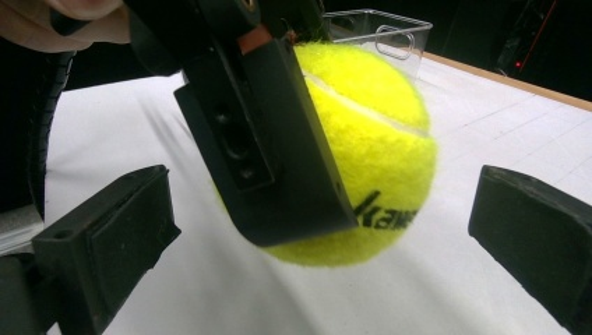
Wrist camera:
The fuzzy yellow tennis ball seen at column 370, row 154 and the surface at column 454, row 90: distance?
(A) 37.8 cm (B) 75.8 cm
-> (A)
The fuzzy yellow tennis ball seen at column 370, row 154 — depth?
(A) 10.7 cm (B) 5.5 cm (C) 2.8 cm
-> (B)
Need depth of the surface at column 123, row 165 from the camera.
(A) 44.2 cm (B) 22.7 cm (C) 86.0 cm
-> (B)
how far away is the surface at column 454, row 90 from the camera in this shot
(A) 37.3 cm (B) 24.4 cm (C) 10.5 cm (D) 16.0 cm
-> (A)
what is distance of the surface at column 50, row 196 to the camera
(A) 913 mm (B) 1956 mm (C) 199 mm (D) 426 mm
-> (C)
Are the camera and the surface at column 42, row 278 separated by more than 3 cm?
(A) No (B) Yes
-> (B)
